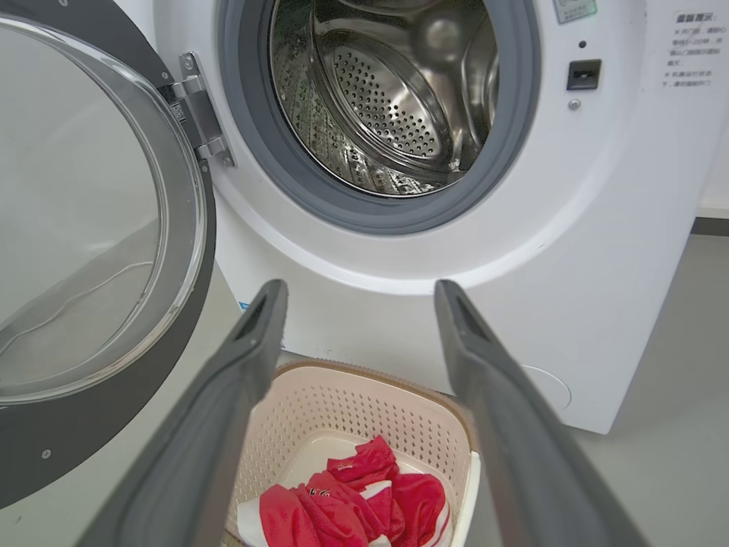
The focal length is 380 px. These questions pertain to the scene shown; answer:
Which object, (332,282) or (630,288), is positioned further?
(332,282)

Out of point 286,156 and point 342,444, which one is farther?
point 342,444

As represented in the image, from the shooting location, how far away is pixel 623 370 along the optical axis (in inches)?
17.32

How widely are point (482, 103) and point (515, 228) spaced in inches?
15.74

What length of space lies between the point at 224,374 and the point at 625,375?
1.649ft

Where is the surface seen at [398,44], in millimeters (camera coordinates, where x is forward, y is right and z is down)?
(685, 61, -421)

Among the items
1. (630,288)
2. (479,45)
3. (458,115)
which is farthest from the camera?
(458,115)

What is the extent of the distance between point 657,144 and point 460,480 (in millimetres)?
391

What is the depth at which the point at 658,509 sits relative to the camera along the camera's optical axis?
46.5cm

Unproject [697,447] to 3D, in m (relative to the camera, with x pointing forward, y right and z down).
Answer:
(0.514, 0.459, 0.240)

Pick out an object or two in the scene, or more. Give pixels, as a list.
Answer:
- door (22, 455)

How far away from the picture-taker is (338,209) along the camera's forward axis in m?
0.49

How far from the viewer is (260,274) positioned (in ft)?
1.98

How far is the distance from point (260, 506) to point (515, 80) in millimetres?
473

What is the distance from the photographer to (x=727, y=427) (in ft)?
1.72

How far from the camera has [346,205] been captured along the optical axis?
491mm

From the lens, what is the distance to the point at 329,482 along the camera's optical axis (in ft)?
1.63

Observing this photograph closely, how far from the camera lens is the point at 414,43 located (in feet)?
2.22
